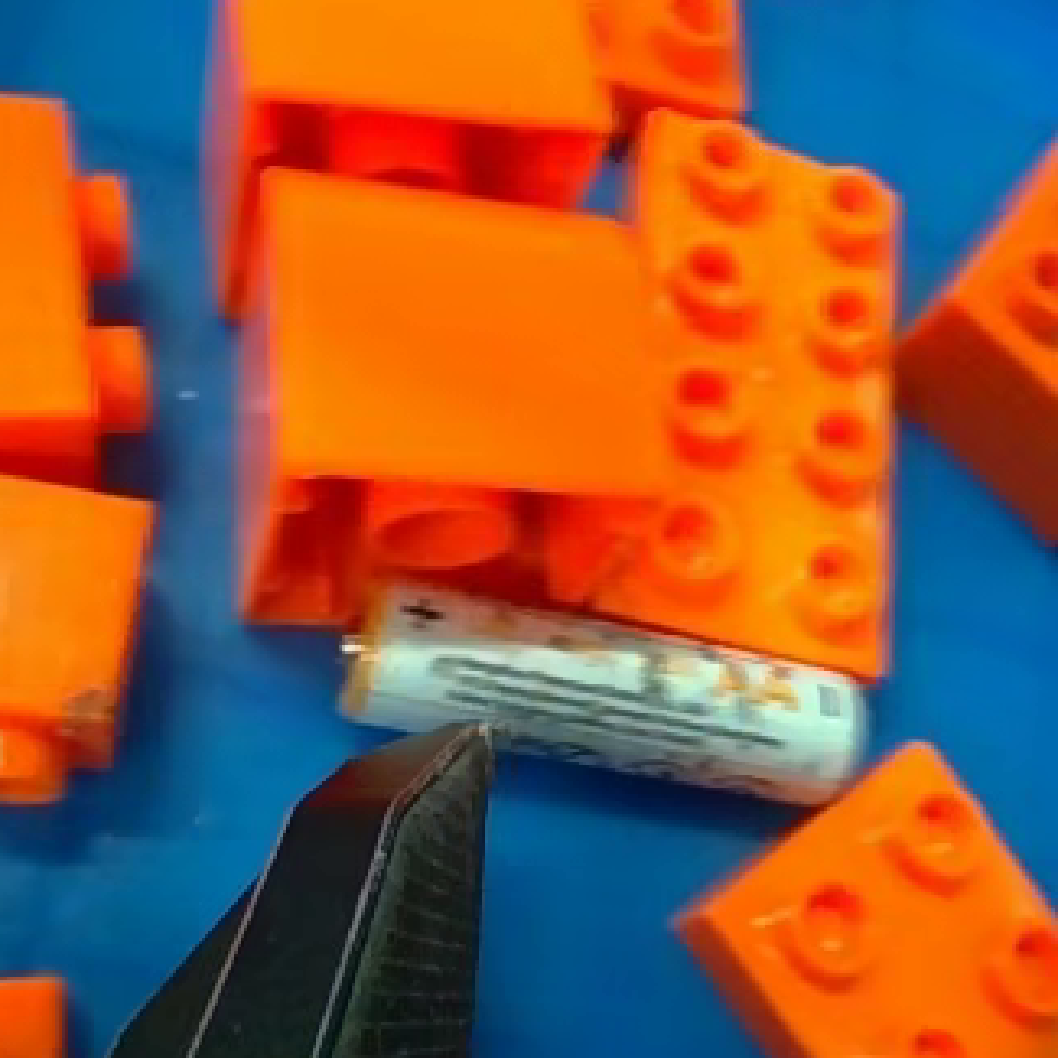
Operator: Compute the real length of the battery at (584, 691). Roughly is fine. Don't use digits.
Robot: five centimetres
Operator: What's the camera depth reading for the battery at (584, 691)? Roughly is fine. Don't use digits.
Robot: twelve centimetres
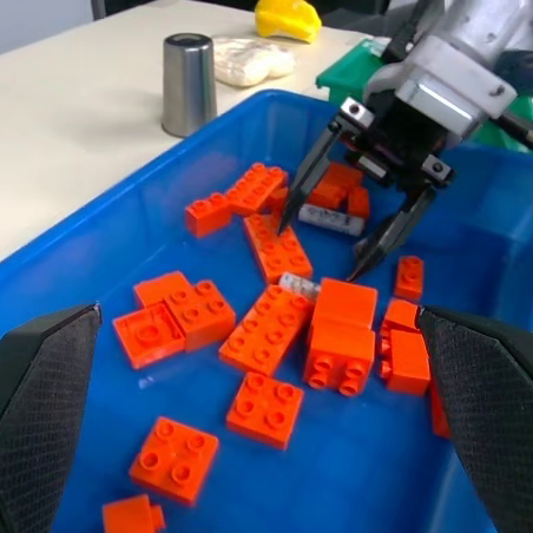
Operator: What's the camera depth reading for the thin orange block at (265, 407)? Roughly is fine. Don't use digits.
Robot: twenty-two centimetres
